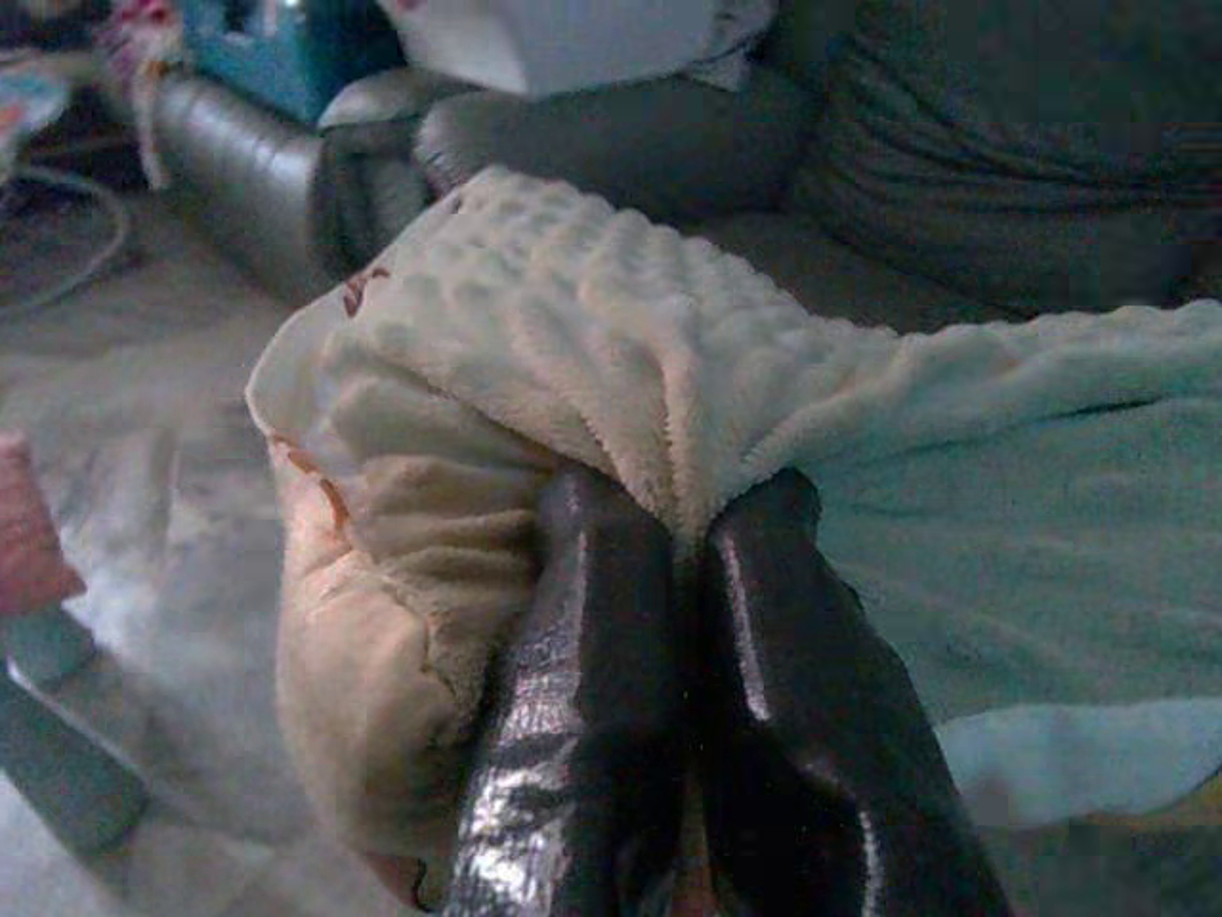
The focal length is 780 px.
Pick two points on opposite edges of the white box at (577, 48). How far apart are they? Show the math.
True span: about 41.1 cm
Endpoints: (405, 48), (705, 48)
Span in the image = 705 - 405 = 300 px
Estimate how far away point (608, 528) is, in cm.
7.6
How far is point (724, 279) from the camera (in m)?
0.17
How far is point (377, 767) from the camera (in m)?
0.07
